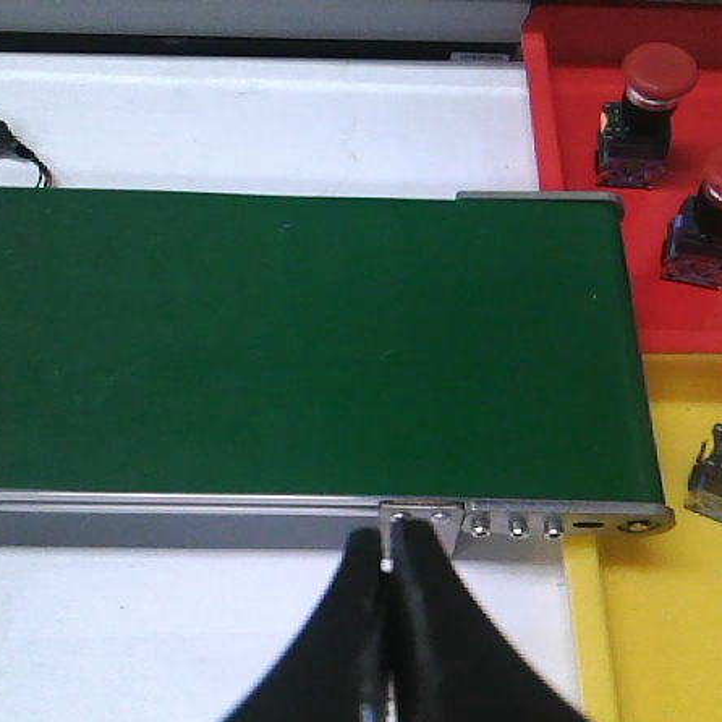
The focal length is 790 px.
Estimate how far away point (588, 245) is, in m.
0.358
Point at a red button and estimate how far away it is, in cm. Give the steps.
Location: (661, 72)
Edge pixels: (624, 72), (696, 72)
Size in the image = 696 - 624 = 72 px
Actual size: about 3.6 cm
Depth = focal length * actual size / size in the image = 790 * 3.6 / 72 = 39.5 cm
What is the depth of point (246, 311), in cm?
34.1
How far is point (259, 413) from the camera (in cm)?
31.9
